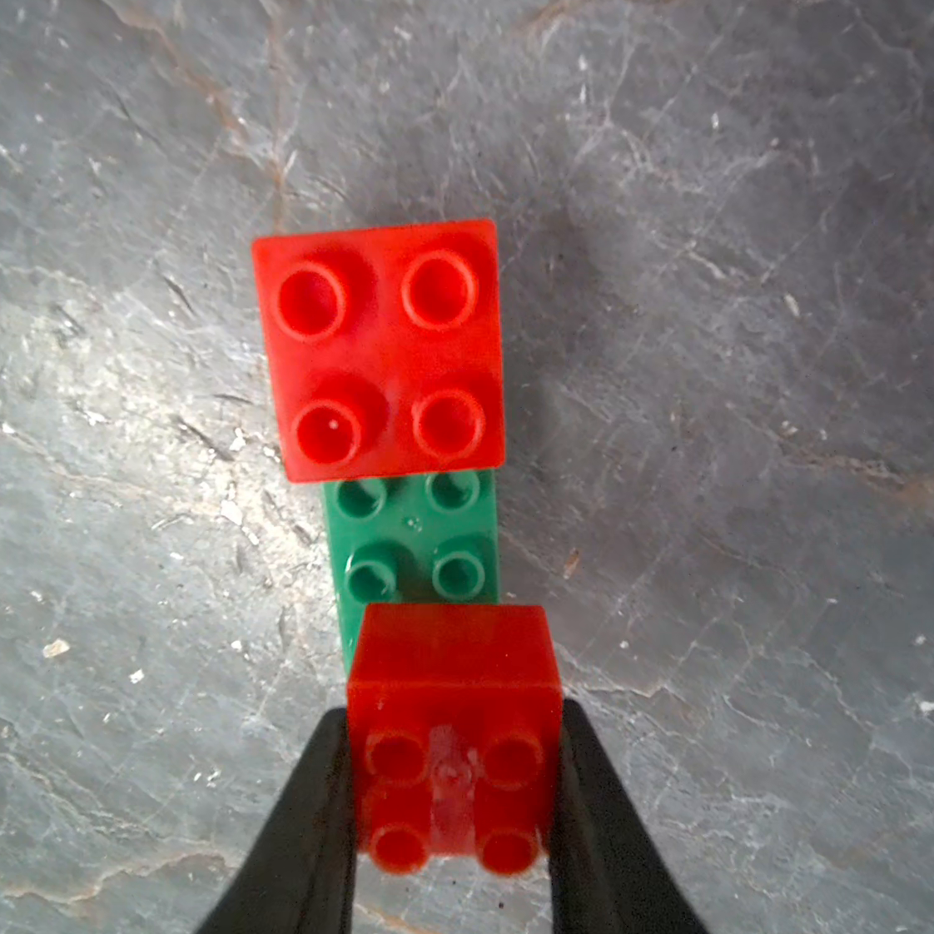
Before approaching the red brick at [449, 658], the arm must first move 0.000 m left and 0.021 m up.
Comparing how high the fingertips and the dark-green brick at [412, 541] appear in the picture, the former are lower.
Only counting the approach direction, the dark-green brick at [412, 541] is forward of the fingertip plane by 0.019 m.
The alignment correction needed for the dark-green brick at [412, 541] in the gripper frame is 0.007 m left and 0.028 m up.
